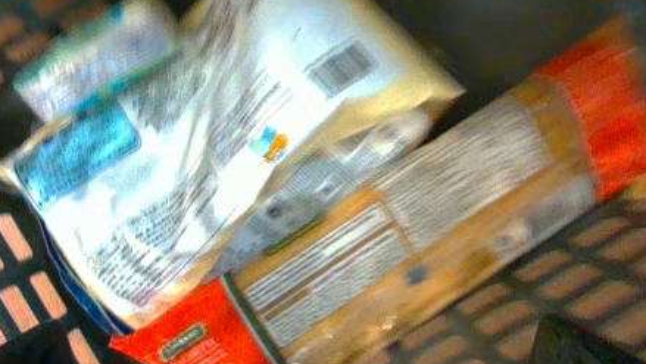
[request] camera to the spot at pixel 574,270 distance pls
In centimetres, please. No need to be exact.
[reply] 24
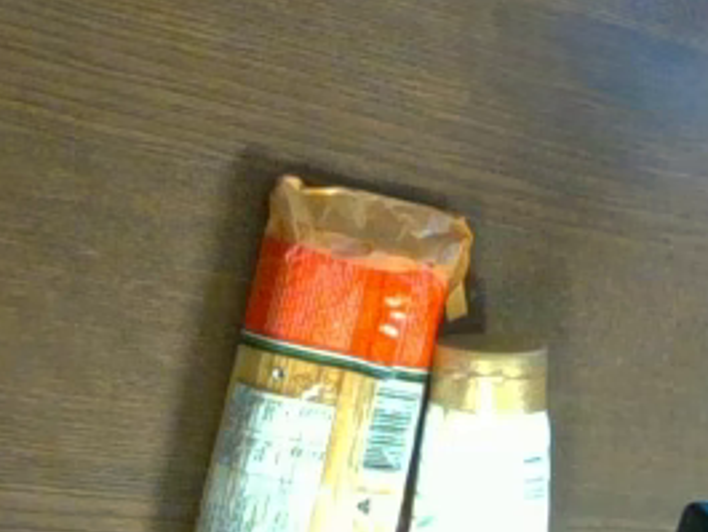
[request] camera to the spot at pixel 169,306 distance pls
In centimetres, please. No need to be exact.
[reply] 36
